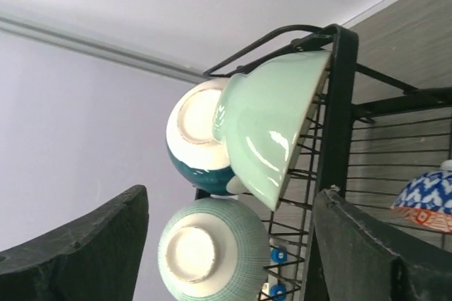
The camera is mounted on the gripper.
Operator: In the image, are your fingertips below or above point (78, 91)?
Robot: Below.
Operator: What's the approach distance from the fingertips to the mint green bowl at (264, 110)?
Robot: 3.1in.
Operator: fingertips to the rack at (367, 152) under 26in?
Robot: Yes.
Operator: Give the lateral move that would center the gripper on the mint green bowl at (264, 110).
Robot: Right: 0.8in.
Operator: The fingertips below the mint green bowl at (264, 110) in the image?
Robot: Yes.
